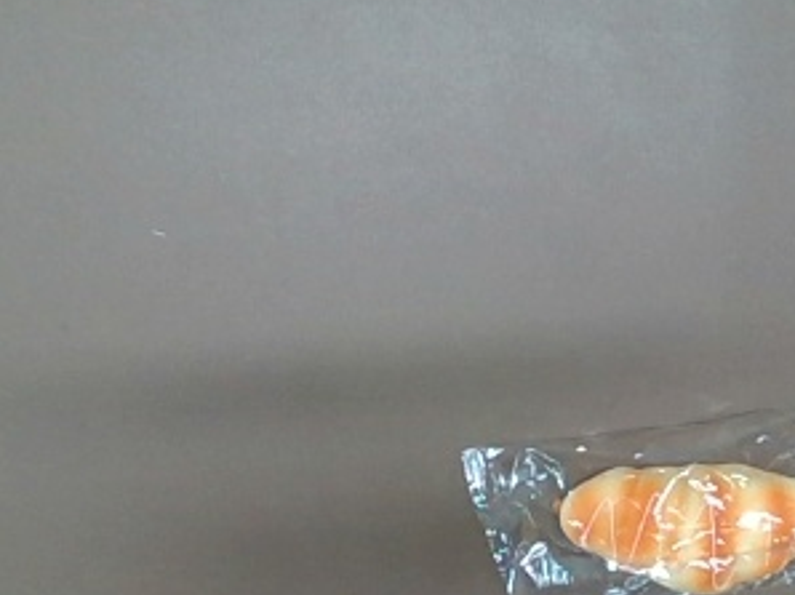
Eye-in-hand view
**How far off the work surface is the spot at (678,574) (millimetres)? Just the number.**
33

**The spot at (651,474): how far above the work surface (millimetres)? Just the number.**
20

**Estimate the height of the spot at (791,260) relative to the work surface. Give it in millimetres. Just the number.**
0

